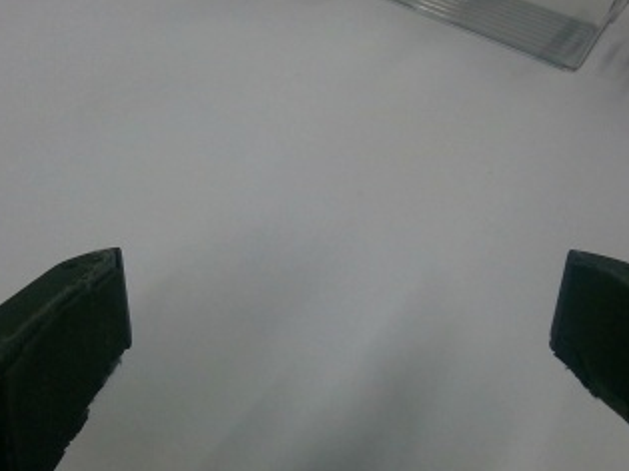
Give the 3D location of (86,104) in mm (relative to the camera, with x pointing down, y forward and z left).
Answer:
(-71, 230, 123)

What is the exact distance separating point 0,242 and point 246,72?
0.538 ft

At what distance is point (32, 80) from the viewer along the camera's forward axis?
239 millimetres

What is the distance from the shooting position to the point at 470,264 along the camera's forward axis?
0.626ft

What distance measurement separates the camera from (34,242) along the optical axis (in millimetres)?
172

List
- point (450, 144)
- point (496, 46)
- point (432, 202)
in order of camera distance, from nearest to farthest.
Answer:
point (432, 202)
point (450, 144)
point (496, 46)

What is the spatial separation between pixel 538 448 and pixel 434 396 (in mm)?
36

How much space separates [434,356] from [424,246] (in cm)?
5.2

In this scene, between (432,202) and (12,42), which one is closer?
(432,202)

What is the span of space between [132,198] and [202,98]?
8.2 centimetres

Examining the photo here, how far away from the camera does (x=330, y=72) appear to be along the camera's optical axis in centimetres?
27.6

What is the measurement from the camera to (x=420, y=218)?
0.671 ft

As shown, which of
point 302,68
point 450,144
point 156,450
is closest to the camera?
point 156,450

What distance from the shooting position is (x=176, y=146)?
21.7cm

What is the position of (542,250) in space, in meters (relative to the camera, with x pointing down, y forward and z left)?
(0.007, 0.201, -0.104)

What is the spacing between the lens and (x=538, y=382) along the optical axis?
0.160 metres

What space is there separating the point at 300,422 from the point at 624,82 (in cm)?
32.5

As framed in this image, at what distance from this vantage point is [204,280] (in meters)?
0.170

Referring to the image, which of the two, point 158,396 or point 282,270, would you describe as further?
point 282,270

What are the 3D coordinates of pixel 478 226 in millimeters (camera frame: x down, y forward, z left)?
(-4, 206, -77)

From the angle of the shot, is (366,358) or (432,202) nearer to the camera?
(366,358)

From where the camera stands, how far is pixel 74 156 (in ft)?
0.673

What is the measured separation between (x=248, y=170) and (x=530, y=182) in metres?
0.147
